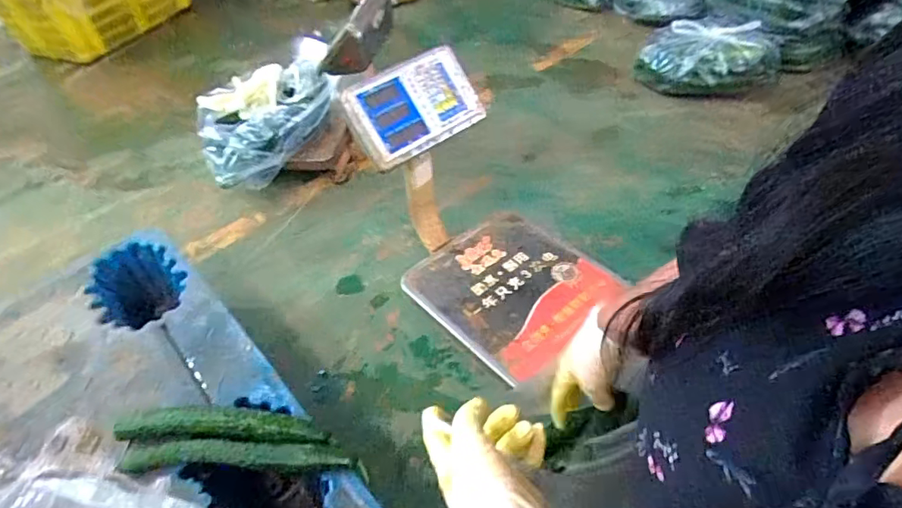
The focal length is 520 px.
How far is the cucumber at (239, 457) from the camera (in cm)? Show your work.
Edges: (122, 457), (345, 454)
Real size ≈ 28.2 cm
Size in the image = √((345 − 122)² + (457 − 454)²) = 223 px
Distance = focal length × real size / size in the image = 520 × 28.2 / 223 = 65.8 cm
